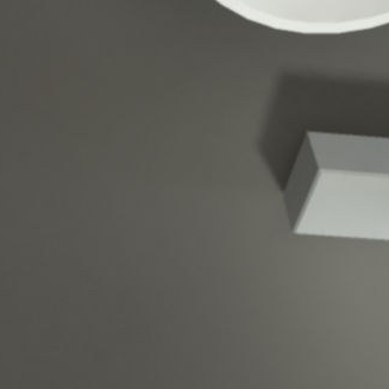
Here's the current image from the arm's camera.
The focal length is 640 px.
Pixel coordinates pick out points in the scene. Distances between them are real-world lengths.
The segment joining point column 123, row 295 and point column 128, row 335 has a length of 3.7 centimetres.
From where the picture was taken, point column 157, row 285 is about 32.1 centimetres away.
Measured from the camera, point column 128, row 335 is 35.1 centimetres away.
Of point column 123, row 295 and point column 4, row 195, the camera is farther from point column 123, row 295.
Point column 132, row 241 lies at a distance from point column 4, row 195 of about 6.4 centimetres.
